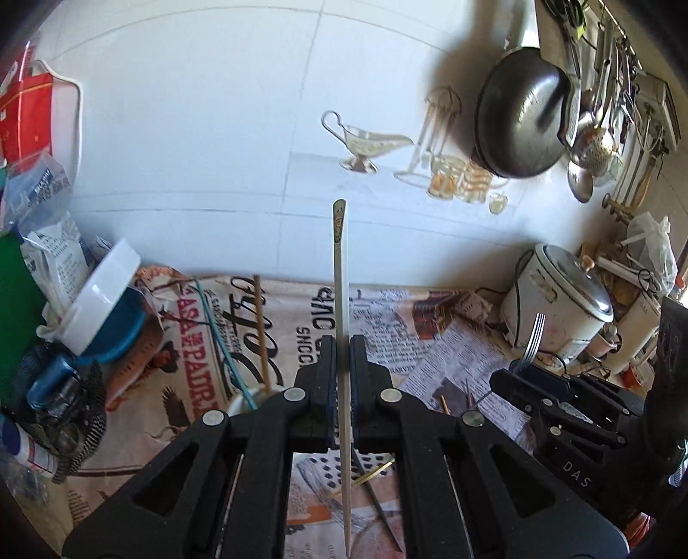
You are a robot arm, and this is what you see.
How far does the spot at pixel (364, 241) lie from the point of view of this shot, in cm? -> 42.9 centimeters
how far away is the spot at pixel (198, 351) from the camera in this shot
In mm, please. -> 347 millimeters
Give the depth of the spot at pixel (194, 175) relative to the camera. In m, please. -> 0.300 meters
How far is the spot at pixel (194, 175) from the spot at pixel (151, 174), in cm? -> 7.1 centimeters
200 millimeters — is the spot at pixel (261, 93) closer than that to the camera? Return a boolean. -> false
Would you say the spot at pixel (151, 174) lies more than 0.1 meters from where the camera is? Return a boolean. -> true
